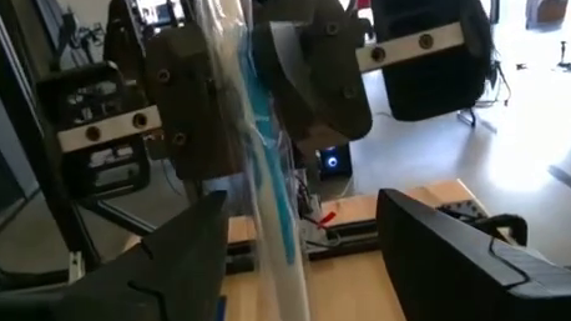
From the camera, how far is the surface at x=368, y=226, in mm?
Approximately 806 mm.
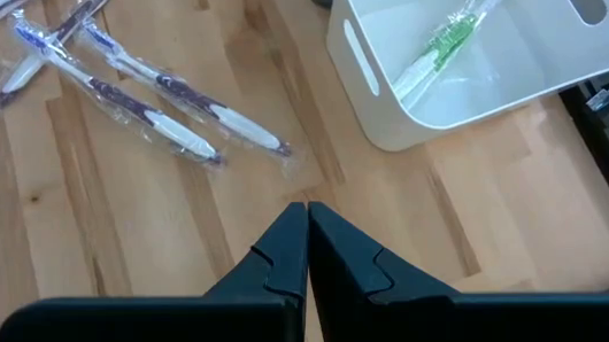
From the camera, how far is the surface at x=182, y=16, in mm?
Approximately 304 mm.
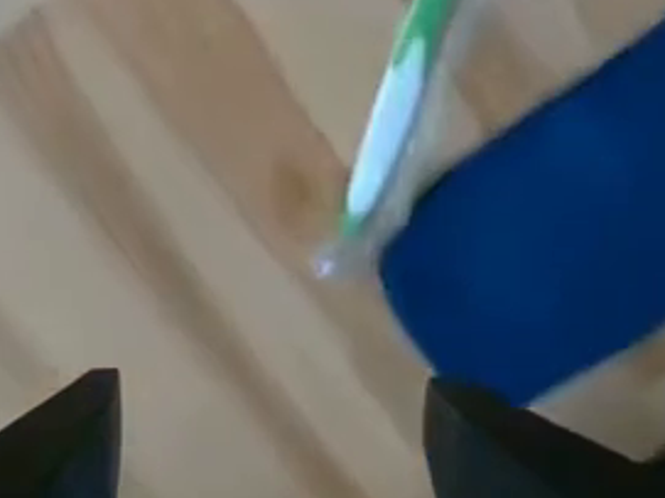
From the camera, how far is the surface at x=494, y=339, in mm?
Approximately 319 mm.
